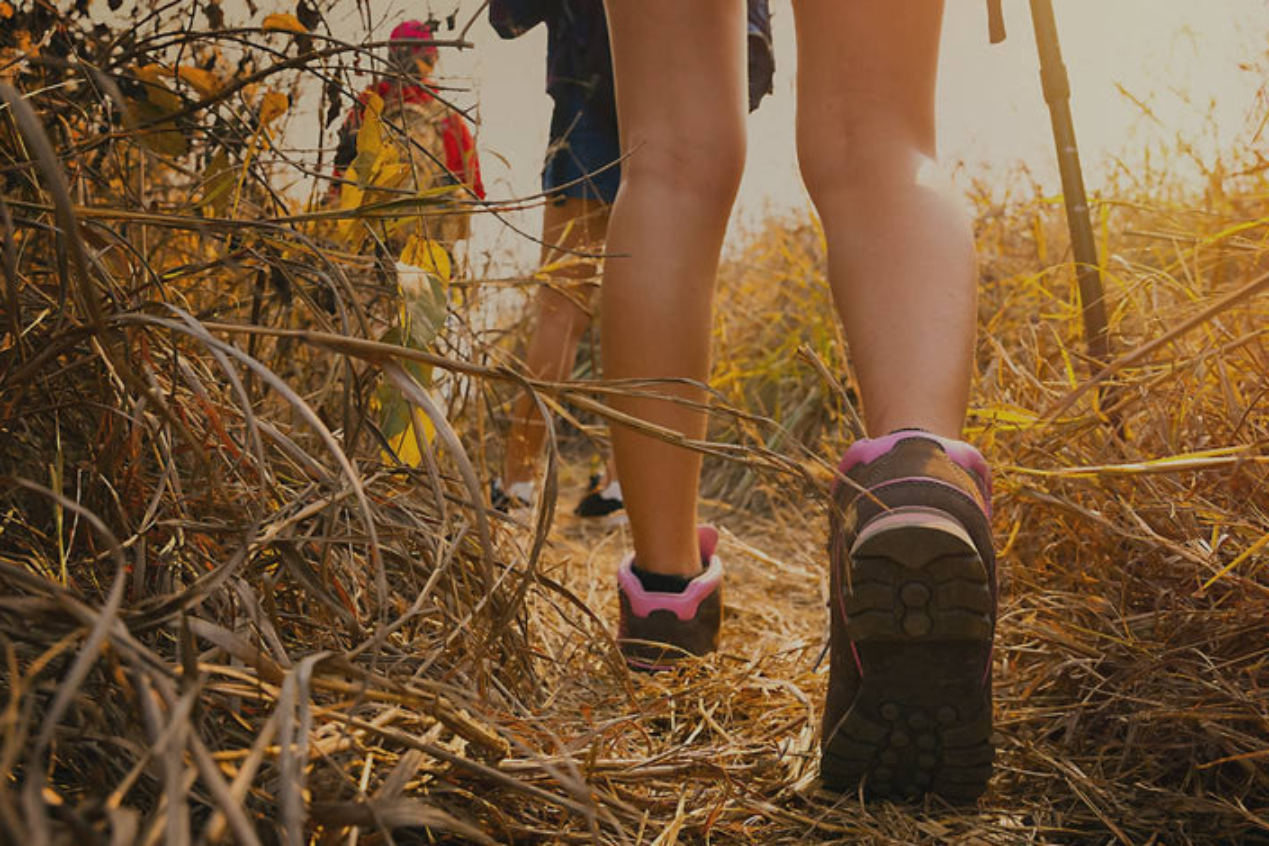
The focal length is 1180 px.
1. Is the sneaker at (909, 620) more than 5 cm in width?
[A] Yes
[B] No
[A] Yes
